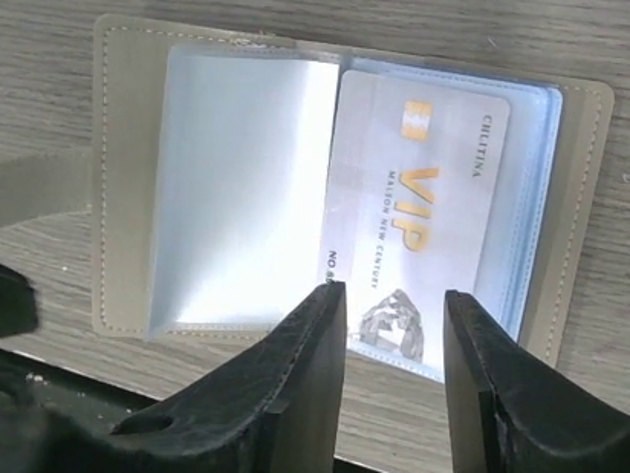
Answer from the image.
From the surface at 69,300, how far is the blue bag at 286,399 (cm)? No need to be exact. not in this picture
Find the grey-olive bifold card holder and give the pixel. 210,190
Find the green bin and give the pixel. no green bin visible
